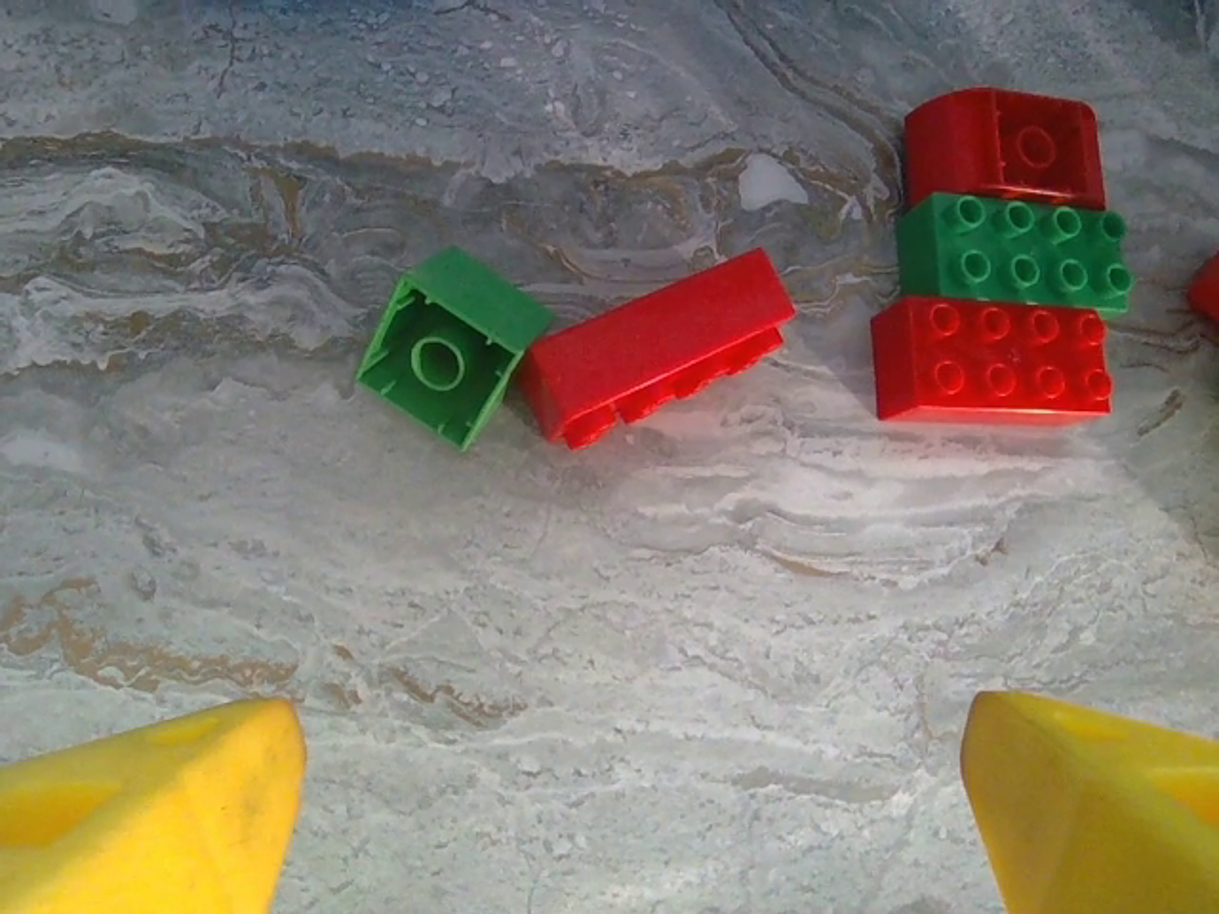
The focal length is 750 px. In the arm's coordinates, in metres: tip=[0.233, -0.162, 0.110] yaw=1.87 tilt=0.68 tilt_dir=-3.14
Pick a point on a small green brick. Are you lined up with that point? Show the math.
Small green brick: pixel (442, 347)
Where the gripper would land if it went straight down: (540, 675)
Offset right in the picture ≈ -0.027 m
Offset up in the picture ≈ 0.078 m
Picture right, in the arm's axes = (cos(yaw), sin(yaw)) = (cos(1.87), sin(1.87)) = (-0.295, 0.956)
Picture up, in the arm's axes = (-sin(yaw), cos(yaw)) = (-0.956, -0.295)
Move = offset right × picture right + offset up × picture up = -0.027 × (-0.295, 0.956) + 0.078 × (-0.956, -0.295) = (-0.067, -0.049) m
Goal = tip + move = (0.233, -0.162) + (-0.067, -0.049) = (0.166, -0.211) m
Distance to move = √((-0.067)² + (-0.049)²) = 0.083 m
Lined up (within 0.02 m)? 0.083 ≥ 0.02, so no
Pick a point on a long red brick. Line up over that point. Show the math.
Long red brick: pixel (659, 347)
Where the gripper would land if it went straight down: (540, 675)
Offset right in the picture ≈ 0.022 m
Offset up in the picture ≈ 0.075 m
Picture right, in the arm's axes = (cos(yaw), sin(yaw)) = (cos(1.87), sin(1.87)) = (-0.295, 0.956)
Picture up, in the arm's axes = (-sin(yaw), cos(yaw)) = (-0.956, -0.295)
Move = offset right × picture right + offset up × picture up = 0.022 × (-0.295, 0.956) + 0.075 × (-0.956, -0.295) = (-0.078, -0.001) m
Goal = tip + move = (0.233, -0.162) + (-0.078, -0.001) = (0.155, -0.163) m
Distance to move = √((-0.078)² + (-0.001)²) = 0.078 m
Already lined up (within 0.02 m)? 0.078 ≥ 0.02, so no
